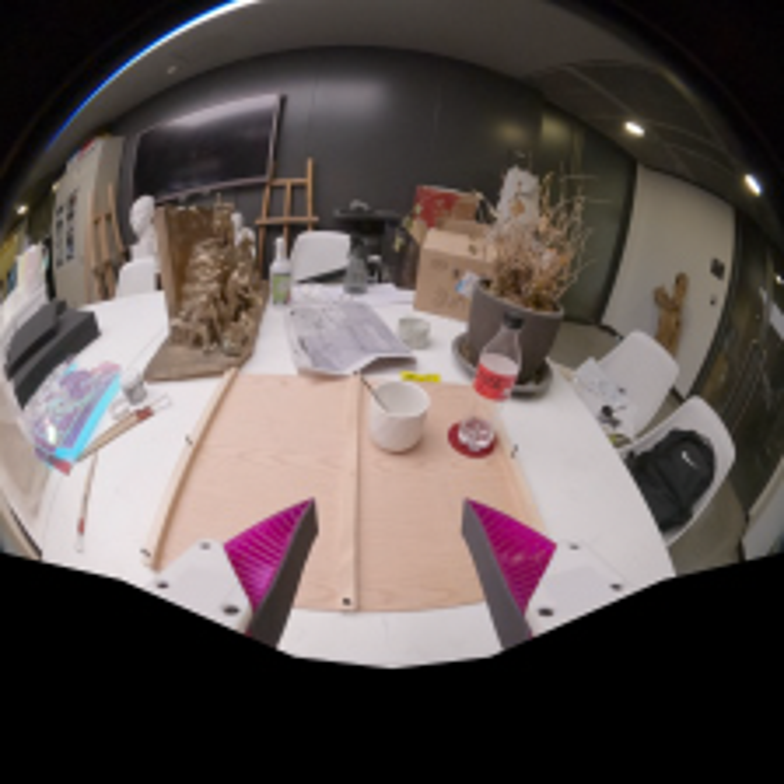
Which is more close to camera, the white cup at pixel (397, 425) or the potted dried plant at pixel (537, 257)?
the white cup
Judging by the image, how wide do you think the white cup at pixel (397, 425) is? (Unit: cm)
7.7 centimeters
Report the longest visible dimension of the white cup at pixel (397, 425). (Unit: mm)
111 millimeters
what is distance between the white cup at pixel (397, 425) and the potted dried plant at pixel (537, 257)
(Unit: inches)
19.9 inches
